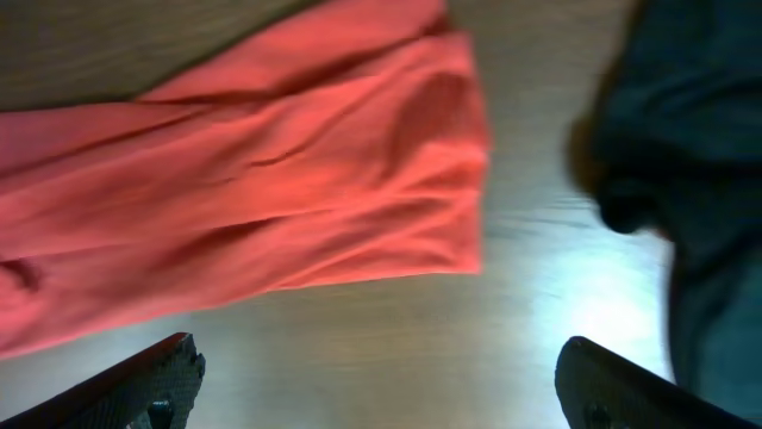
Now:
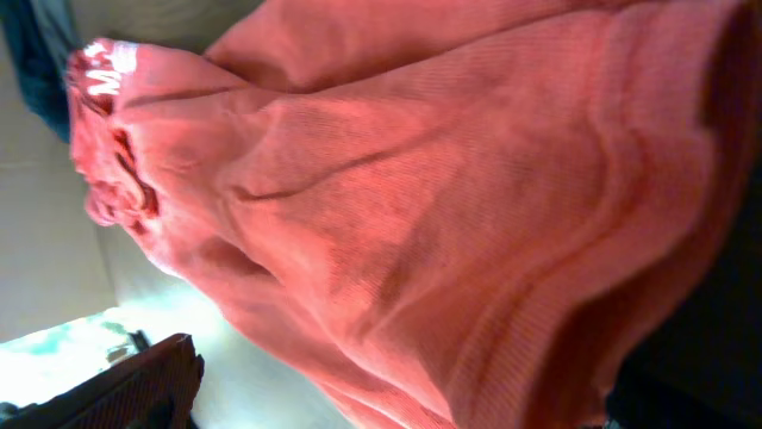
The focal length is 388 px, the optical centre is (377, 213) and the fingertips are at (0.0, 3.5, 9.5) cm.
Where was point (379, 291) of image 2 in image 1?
[384, 158]
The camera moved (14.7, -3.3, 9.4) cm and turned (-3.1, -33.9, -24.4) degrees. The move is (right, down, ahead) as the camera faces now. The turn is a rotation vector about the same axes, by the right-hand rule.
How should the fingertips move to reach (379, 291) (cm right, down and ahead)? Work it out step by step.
In image 1: (384, 158)
Lens distortion: small
With the camera's turn undone = (384, 158) rotated by (3.1, 33.9, 24.4) degrees = (678, 188)
Disparity in x = 678 - 379 = 299 px
Pixels from centre = 678 - 377 = 301 px
Depth = (focal length * move right - pixels from centre * move ahead) / disparity = (388 * 14.7 - 301 * 9.4) / 299 = (5703.6 - 2829.4) / 299 = 2874.2 / 299 = 9.6 cm
Right of the camera = (x - centre x) * depth / focal length = (379 - 377) * 9.6 / 388 = 0.0 cm
Down from the camera = (y - centre y) * depth / focal length = (291 - 213) * 9.6 / 388 = 1.9 cm
Offset = (right, down, depth) - fingertips = (0.0, 1.9, 9.6) - (0.0, 3.5, 9.5) = (0.0, -1.6, 0.1) cm
Is that point where the fingertips would close? maybe
